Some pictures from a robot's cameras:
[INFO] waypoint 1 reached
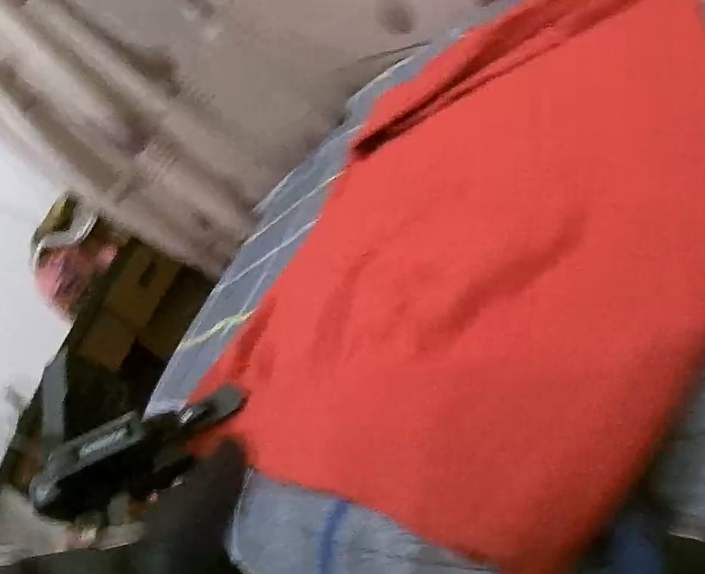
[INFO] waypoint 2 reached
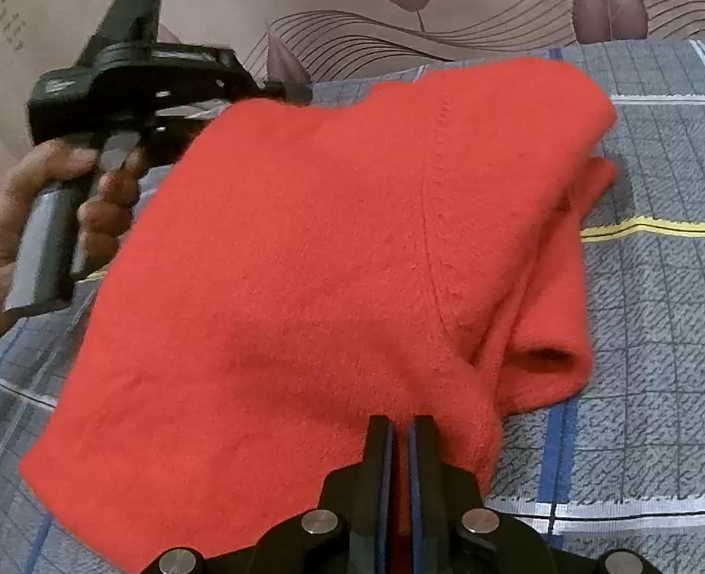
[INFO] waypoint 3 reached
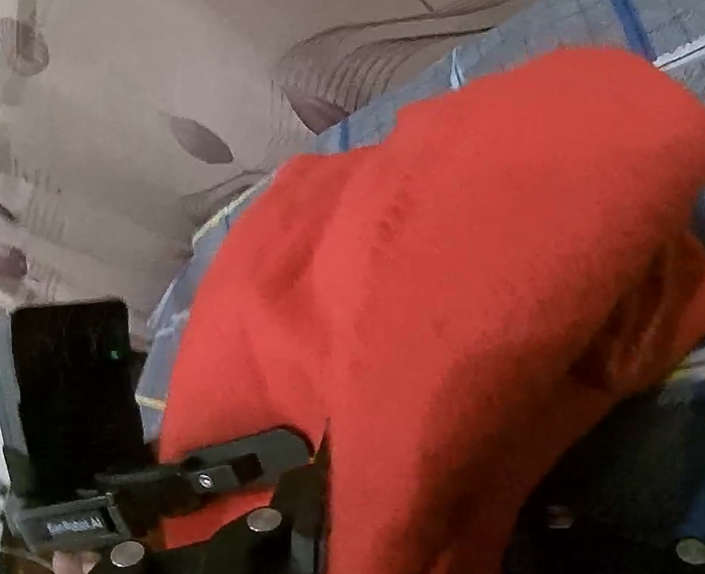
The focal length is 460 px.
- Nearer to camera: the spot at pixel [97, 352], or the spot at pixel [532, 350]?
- the spot at pixel [532, 350]
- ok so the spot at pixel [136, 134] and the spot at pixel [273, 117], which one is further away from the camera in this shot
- the spot at pixel [136, 134]
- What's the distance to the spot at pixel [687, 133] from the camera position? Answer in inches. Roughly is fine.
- approx. 3 in
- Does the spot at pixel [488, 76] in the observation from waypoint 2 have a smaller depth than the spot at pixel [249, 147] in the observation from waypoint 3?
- yes
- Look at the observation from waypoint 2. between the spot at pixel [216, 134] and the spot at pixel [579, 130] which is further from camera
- the spot at pixel [216, 134]
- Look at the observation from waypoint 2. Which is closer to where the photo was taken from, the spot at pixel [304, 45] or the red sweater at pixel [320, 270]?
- the red sweater at pixel [320, 270]
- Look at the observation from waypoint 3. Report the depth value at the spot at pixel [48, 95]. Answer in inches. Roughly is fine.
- approx. 15 in
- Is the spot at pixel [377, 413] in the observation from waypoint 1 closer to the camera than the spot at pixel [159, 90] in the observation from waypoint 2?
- yes
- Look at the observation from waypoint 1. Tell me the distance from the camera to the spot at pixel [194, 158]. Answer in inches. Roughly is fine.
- approx. 37 in
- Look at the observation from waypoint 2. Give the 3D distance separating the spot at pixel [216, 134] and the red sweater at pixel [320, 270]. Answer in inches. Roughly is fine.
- approx. 4 in
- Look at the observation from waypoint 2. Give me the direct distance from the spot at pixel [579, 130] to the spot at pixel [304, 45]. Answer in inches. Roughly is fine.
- approx. 12 in
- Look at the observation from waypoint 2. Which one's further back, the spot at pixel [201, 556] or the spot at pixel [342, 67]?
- the spot at pixel [342, 67]
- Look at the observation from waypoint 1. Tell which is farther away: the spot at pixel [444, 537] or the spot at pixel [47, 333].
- the spot at pixel [47, 333]
